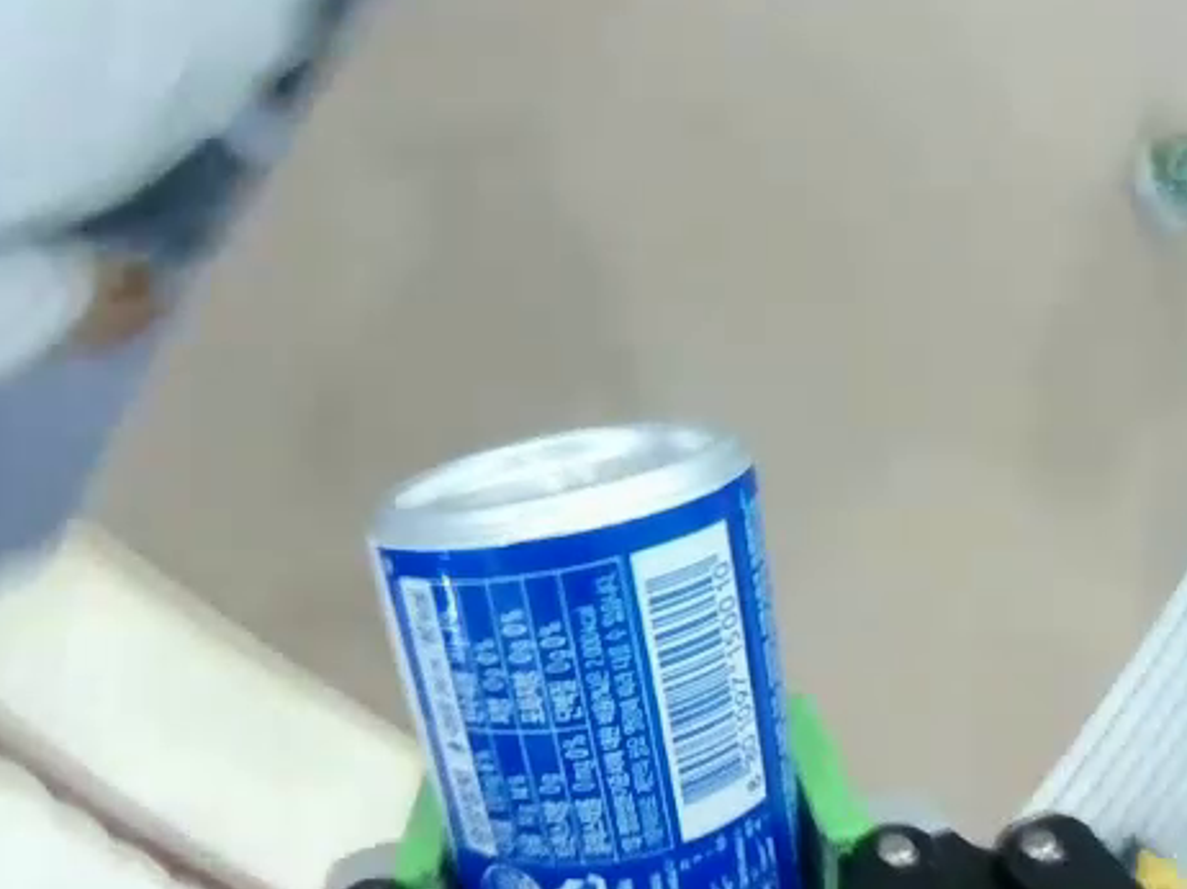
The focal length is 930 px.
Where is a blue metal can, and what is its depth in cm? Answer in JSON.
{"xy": [587, 702], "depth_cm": 10.3}
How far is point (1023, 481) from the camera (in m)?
0.485
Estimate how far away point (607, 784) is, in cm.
10.5
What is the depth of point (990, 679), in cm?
51.2
